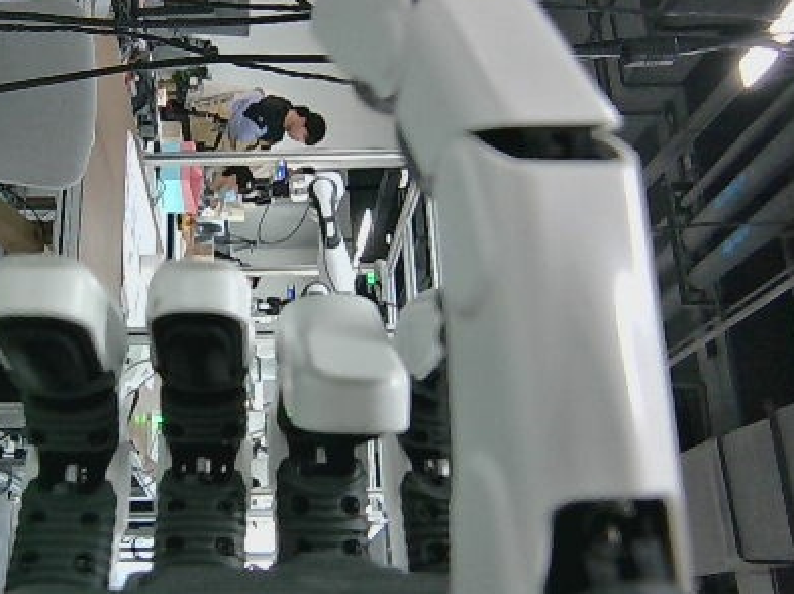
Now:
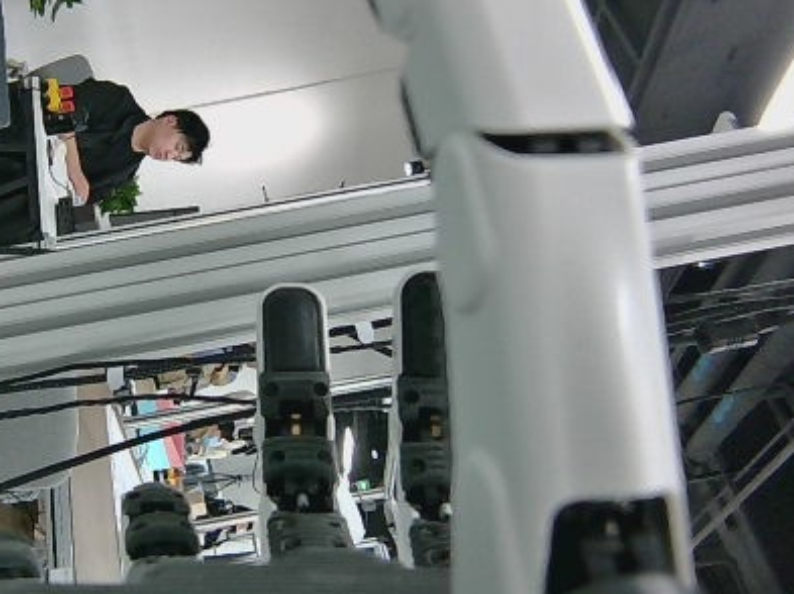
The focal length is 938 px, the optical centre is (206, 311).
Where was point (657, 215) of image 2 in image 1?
out of view
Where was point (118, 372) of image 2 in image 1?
[111, 7]
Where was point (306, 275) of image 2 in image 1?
out of view
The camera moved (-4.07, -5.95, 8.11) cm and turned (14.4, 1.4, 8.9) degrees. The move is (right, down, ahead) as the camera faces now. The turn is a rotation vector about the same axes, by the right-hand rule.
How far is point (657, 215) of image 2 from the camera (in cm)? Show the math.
Same point in image 1: out of view, so can't triangulate
Depth by eye ≈ 48.9 cm
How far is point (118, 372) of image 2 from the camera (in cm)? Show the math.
Same point in image 1: (111, 7)
Lens distortion: small
Corrected for the turn = (111, 7) rotated by (-14.4, -1.4, -8.9) degrees = (66, 270)
Disparity in y = 270 - 372 = -102 px
Pixels from centre = 270 - 311 = -41 px
Depth = (focal length × move down - pixels from centre × move ahead) / disparity = (938 × (-5.95) - (-41) × 8.11) / (-102) = (-5581.1 - (-332.51)) / (-102) = -5248.59 / (-102) = 51.5 cm
